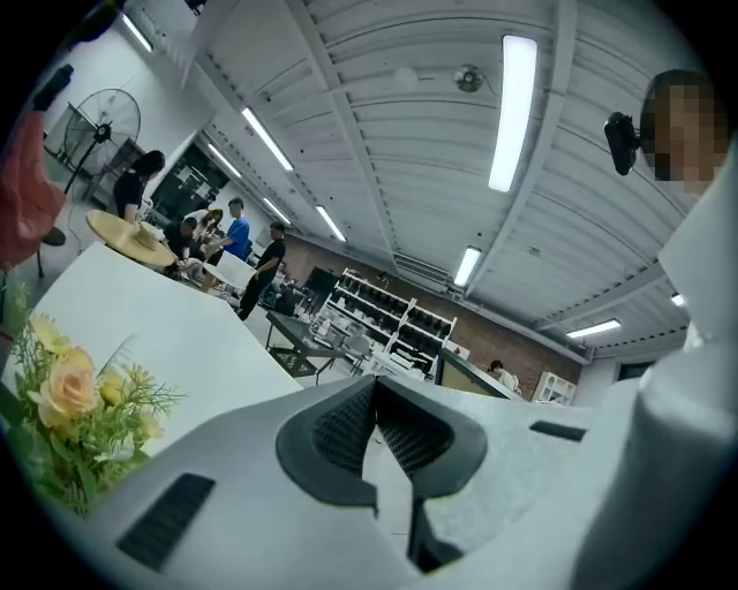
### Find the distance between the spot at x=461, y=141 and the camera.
Around 124.7 cm.

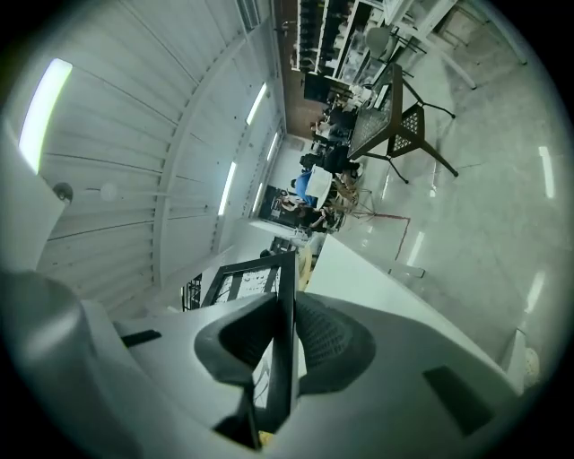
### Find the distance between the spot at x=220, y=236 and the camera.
Around 373.0 cm.

